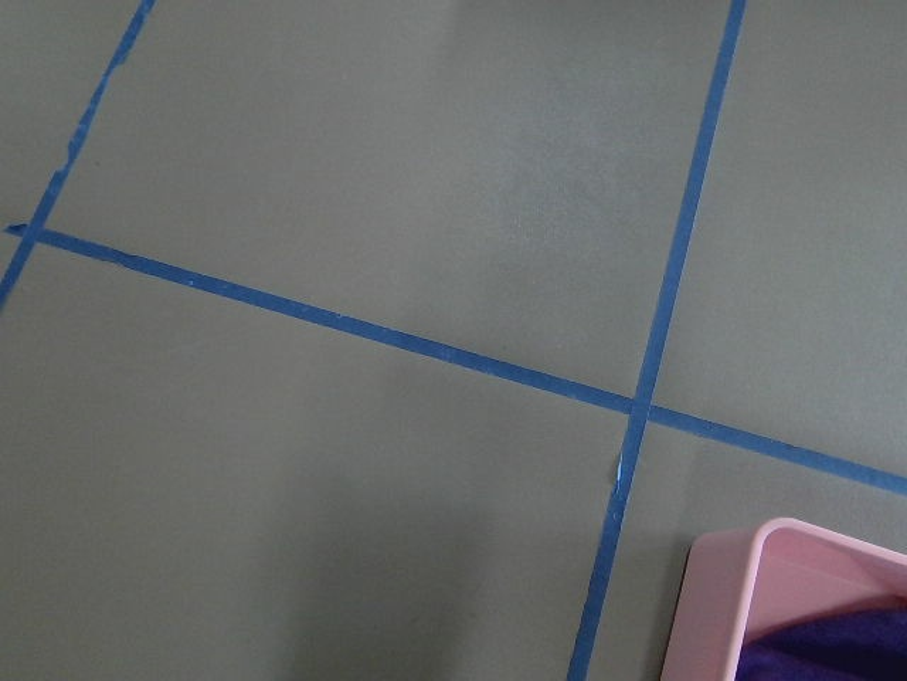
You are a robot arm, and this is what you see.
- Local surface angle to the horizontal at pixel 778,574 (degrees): 4 deg
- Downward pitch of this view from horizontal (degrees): 76 deg
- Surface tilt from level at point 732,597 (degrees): 86 deg
